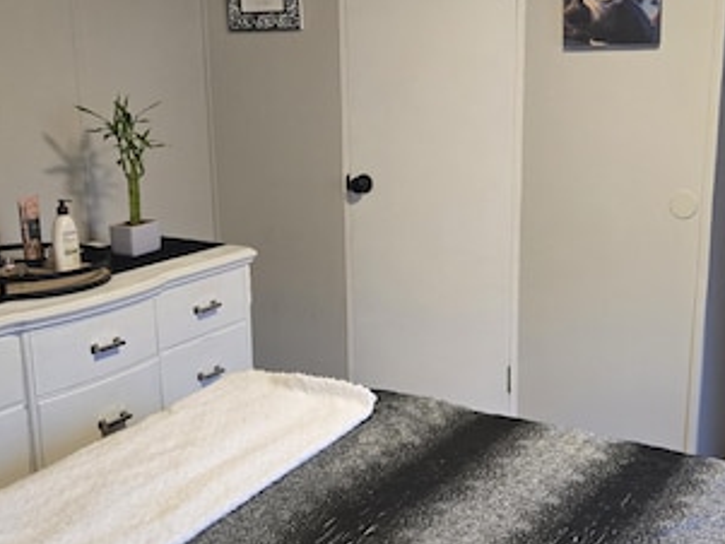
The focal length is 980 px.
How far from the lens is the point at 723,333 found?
339cm

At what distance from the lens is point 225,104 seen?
3.90 metres

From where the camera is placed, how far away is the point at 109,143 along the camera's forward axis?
11.5ft

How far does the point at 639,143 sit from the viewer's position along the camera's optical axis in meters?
3.14

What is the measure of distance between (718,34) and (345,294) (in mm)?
1638

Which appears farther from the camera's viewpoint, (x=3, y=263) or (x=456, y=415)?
(x=3, y=263)

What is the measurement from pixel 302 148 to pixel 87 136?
0.78 metres

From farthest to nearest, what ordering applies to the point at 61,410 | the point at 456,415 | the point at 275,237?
the point at 275,237
the point at 61,410
the point at 456,415

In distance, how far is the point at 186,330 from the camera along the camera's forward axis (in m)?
3.15

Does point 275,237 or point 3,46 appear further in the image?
point 275,237

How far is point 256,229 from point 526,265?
1.13 m

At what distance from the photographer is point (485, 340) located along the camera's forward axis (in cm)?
356

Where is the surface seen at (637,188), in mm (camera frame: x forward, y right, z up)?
(3169, 897, 270)

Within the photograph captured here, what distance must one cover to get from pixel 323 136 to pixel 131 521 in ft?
7.18

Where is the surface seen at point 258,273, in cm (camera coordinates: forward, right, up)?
(399, -41, -1)

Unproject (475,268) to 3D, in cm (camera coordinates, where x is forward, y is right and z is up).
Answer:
(352, 41, 1)

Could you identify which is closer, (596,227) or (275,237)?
(596,227)

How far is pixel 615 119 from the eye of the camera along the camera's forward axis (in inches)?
125

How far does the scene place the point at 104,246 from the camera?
135 inches

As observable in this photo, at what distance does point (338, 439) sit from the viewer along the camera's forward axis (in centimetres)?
215

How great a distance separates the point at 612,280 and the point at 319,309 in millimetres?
1183

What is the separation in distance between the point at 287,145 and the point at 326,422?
1.80 metres

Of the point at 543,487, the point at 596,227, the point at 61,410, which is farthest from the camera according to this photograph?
the point at 596,227
